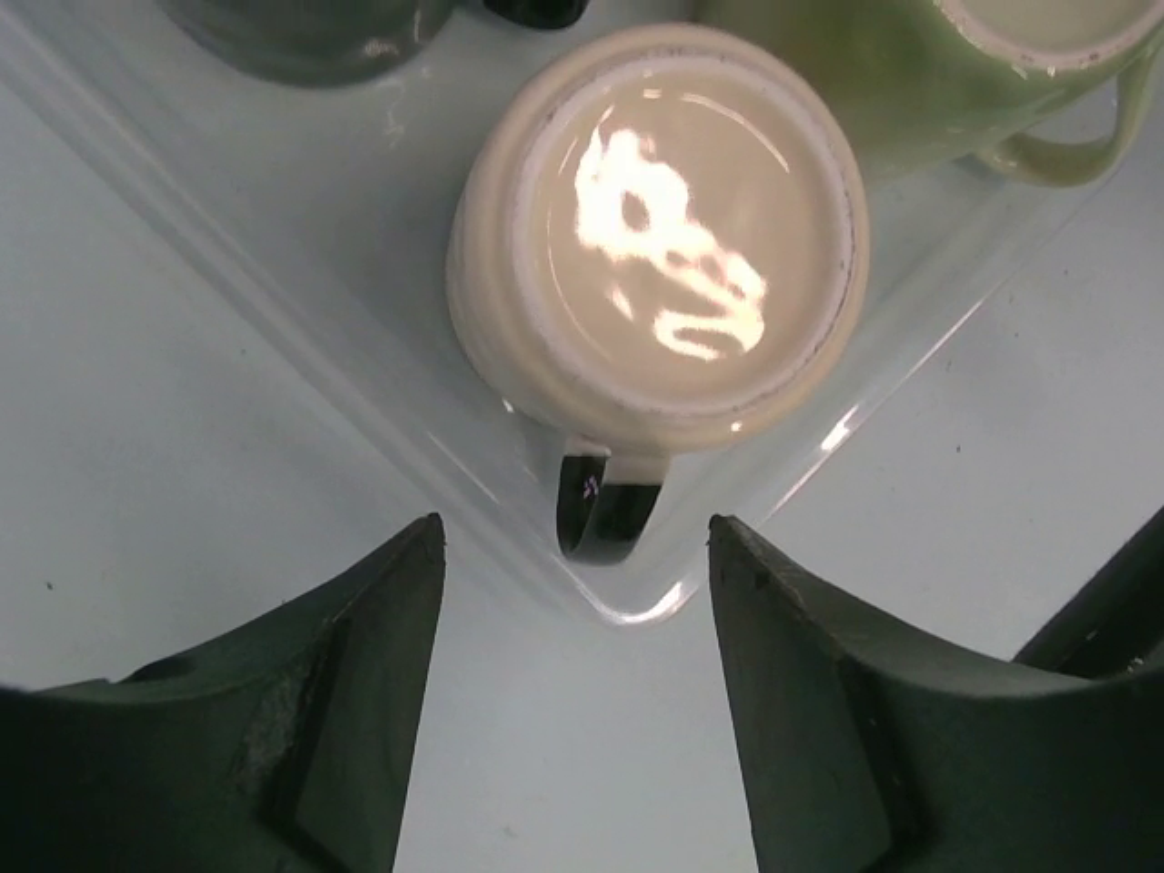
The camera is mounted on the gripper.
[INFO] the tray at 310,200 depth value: 0.20 m
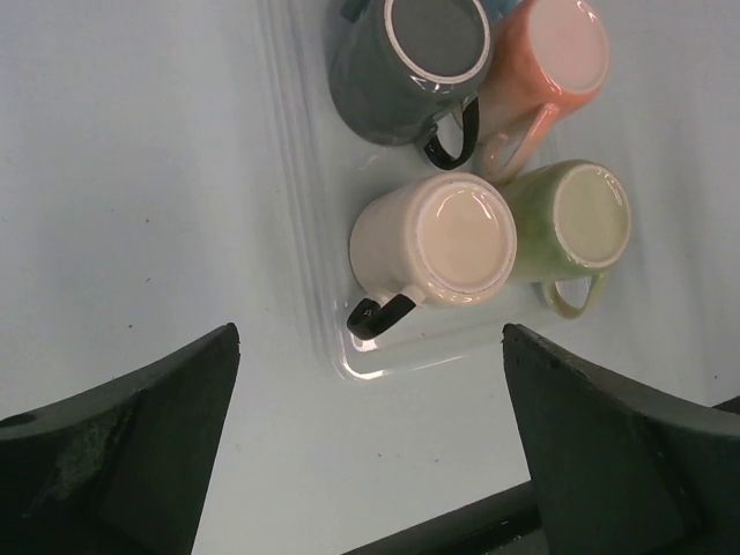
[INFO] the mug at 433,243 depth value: 0.27 m
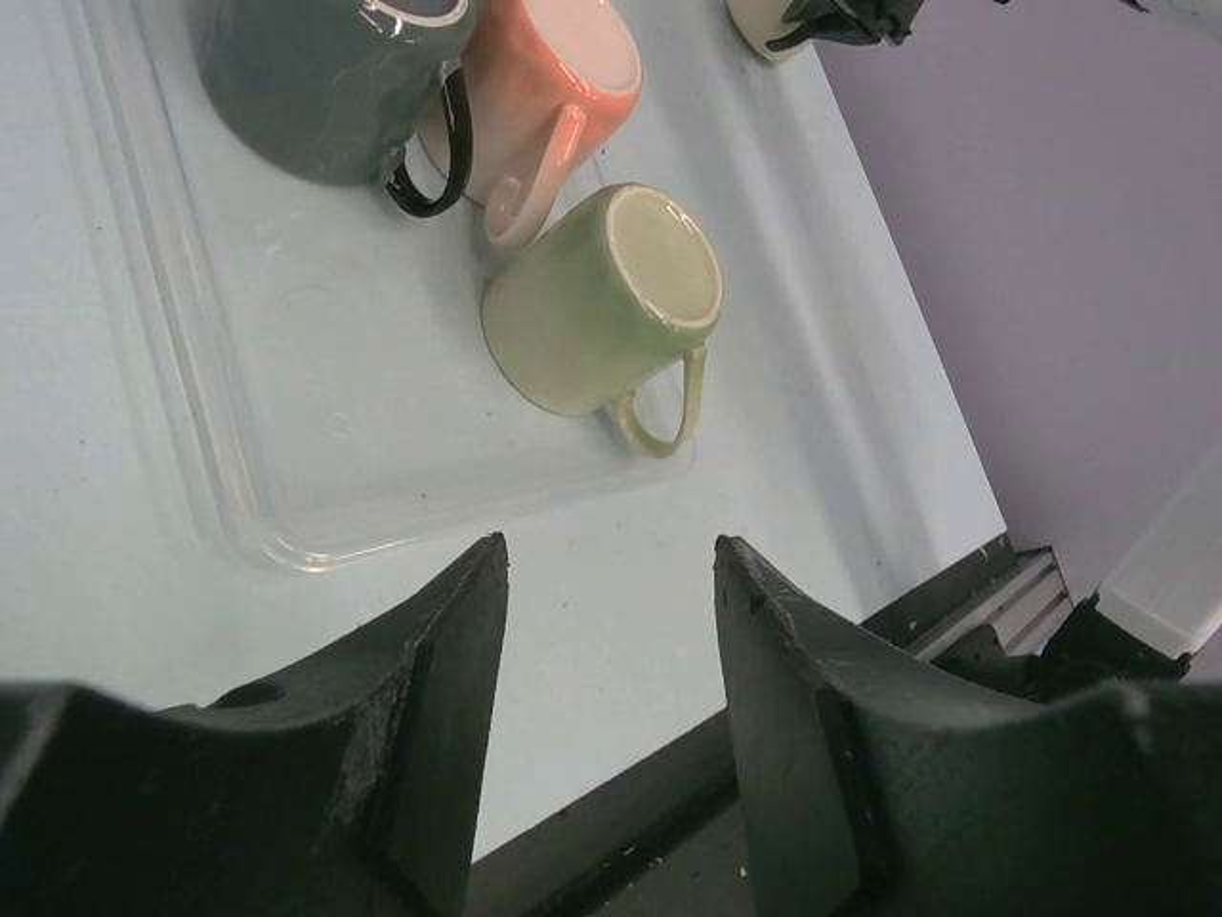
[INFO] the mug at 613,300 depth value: 0.32 m
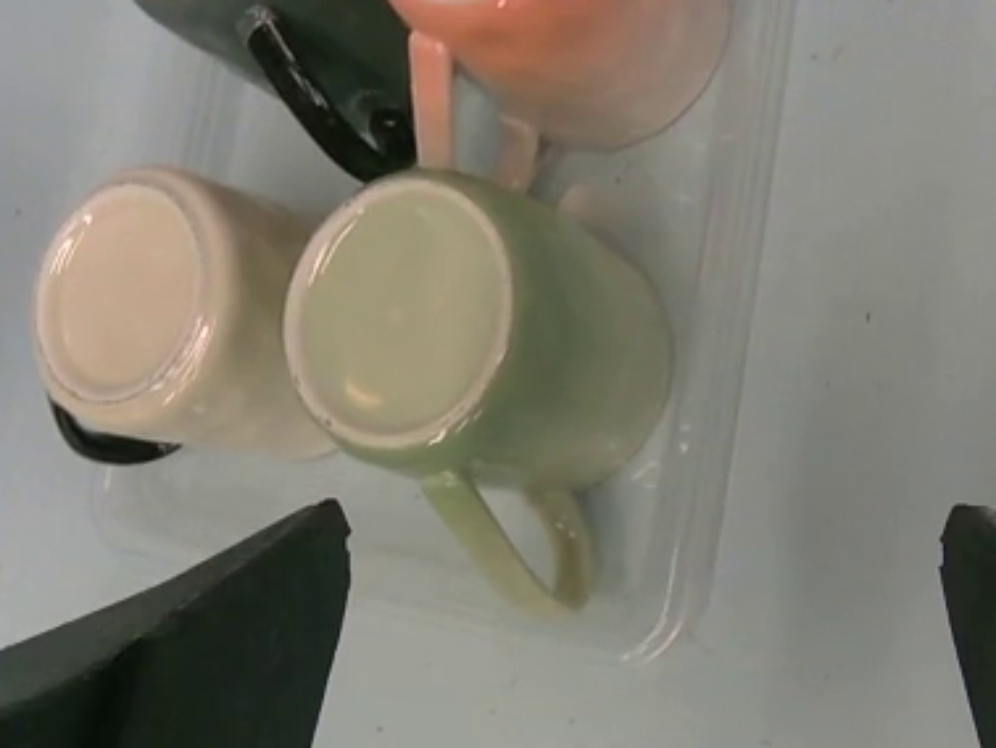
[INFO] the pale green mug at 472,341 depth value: 0.26 m
